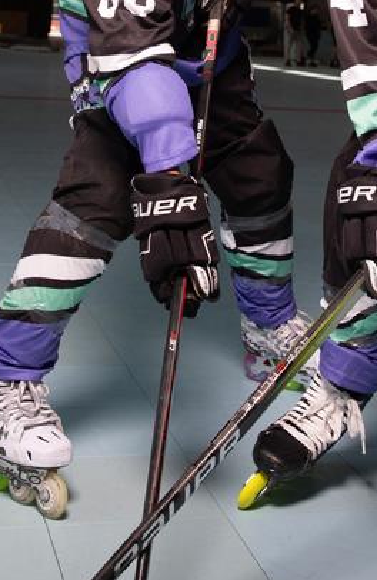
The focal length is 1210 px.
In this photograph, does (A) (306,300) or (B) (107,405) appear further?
(A) (306,300)

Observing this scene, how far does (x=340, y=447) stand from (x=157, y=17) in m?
1.11

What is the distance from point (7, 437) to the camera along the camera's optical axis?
8.04 ft

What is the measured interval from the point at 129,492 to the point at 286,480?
0.33 meters

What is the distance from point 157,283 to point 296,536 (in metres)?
0.57

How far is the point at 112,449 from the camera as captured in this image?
2778 mm

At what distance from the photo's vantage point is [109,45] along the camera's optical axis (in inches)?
89.2

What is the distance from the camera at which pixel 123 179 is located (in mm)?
2553

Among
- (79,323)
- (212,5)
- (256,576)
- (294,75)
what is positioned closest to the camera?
(256,576)

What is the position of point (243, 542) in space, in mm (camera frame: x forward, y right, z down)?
(2327, 105, 470)

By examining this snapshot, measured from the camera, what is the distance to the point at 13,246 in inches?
193

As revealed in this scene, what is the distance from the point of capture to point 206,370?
3.34m

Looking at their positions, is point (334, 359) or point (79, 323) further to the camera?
point (79, 323)

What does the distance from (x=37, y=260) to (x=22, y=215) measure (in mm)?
3161

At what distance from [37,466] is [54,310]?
1.05 feet

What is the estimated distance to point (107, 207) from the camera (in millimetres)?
2513

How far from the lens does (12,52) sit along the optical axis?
25736 millimetres

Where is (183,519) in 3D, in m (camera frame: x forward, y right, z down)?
(2.43, -0.01, 0.44)

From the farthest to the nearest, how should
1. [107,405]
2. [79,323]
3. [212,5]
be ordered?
[79,323] > [107,405] > [212,5]

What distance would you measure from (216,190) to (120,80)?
736 millimetres

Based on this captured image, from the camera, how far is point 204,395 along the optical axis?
10.2 ft

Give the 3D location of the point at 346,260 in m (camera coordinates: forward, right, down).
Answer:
(2.32, 0.30, -0.06)

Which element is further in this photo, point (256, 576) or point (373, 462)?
point (373, 462)
